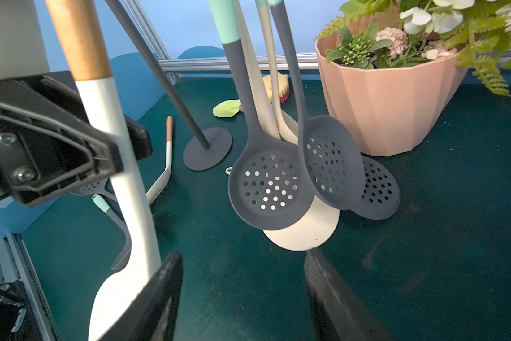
What's the approach distance from the fingertips to the rack located at (309,231)?

That'd be 18.1 cm.

hmm, the rack located at (309,231)... left of my hand or right?

That's right.

